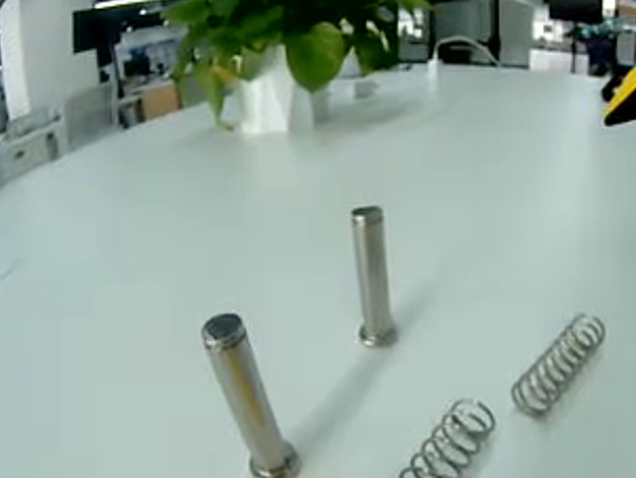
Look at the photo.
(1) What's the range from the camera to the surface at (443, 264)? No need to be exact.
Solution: about 24 centimeters
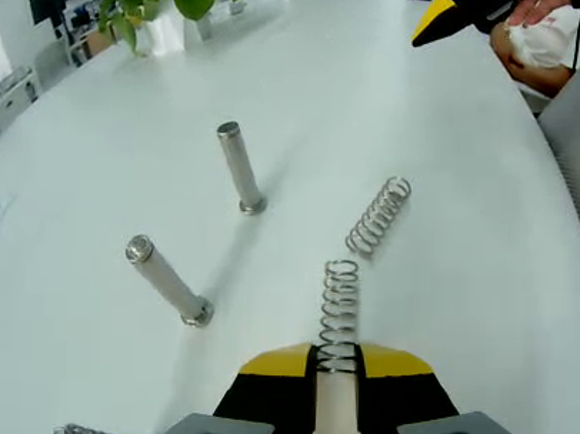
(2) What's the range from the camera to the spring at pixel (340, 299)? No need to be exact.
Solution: about 14 centimeters
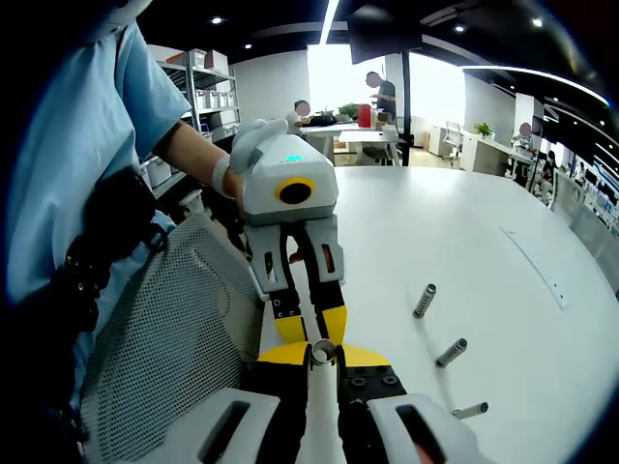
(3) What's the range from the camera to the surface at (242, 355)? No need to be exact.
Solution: about 24 centimeters
